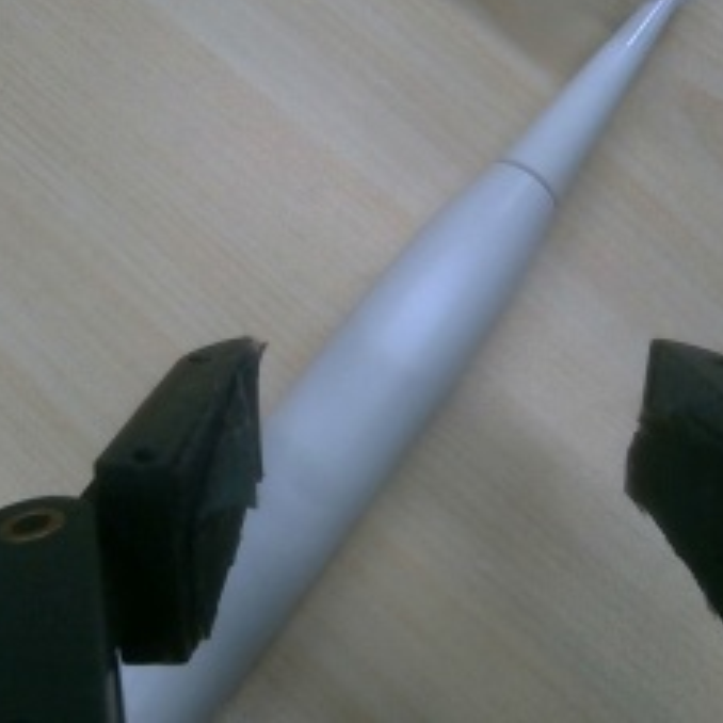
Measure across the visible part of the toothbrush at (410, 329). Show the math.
Real size ≈ 2.4 cm
Edge pixels: (366, 298), (462, 366)
Size in the image = √((462 − 366)² + (366 − 298)²) = 118 px
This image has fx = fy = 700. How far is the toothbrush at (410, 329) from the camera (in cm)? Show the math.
Distance from the camera = focal length × real size ÷ size in the image = 700 × 2.4 ÷ 118 = 14.2 cm
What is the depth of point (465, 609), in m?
0.138
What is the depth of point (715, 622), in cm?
13.6
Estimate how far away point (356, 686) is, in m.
0.135
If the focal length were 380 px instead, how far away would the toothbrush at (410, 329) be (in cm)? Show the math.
Distance from the camera = focal length × real size ÷ size in the image = 380 × 2.4 ÷ 118 = 7.7 cm
